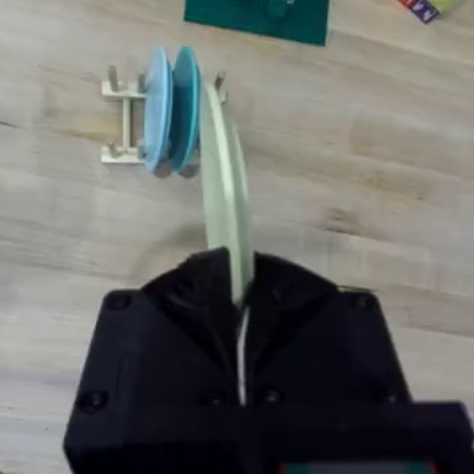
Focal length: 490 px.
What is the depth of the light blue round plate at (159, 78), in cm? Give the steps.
True size ≈ 10.5 cm
Edges: (153, 170), (162, 47)
Size in the image = √((162 - 153)² + (170 - 47)²) = 123 px
Distance from the camera = focal length · true size / size in the image = 490 · 10.5 / 123 = 41.8 cm
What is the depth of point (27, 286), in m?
0.482
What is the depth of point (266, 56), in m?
0.541
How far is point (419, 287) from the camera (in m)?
0.556
